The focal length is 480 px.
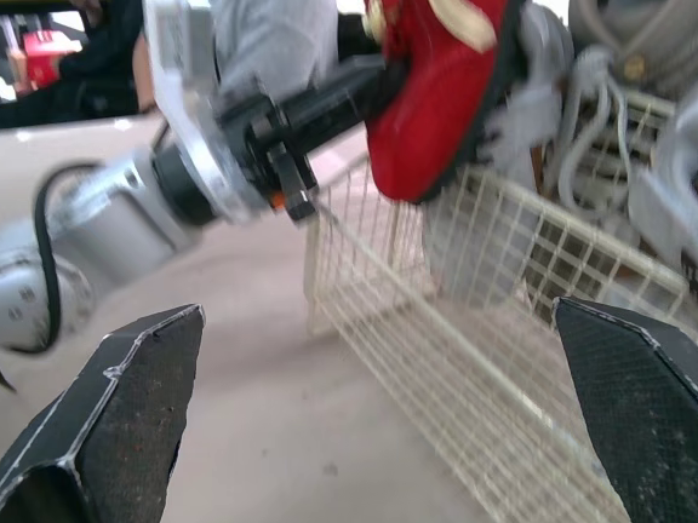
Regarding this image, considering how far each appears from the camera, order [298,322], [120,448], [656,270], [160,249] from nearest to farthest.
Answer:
1. [120,448]
2. [656,270]
3. [160,249]
4. [298,322]

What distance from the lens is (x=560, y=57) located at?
8.70 inches

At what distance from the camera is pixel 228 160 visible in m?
0.222

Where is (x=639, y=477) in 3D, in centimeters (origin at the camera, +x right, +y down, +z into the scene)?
(4.5, 3.3, 7.2)

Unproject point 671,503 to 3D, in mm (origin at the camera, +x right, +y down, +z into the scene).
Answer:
(45, 34, 65)

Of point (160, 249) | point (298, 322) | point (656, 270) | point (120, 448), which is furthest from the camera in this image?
point (298, 322)

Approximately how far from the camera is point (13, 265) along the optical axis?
21.6cm

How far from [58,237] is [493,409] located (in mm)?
266

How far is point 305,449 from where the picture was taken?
265 mm

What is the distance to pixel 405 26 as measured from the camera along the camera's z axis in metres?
0.211

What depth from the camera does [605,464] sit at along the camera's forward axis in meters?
0.083

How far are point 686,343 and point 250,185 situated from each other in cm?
19.3

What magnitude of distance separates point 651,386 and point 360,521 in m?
0.204

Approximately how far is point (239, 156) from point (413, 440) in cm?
18.6

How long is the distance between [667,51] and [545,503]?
229mm

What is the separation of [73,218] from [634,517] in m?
0.240

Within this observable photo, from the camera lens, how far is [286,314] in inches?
13.81

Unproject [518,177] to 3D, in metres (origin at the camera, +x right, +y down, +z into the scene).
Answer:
(0.084, -0.042, 0.236)

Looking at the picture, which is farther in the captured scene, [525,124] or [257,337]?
[257,337]

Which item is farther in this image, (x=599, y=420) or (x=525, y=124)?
(x=525, y=124)

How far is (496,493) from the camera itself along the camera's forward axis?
0.255 meters

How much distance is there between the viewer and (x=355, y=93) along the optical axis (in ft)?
0.744
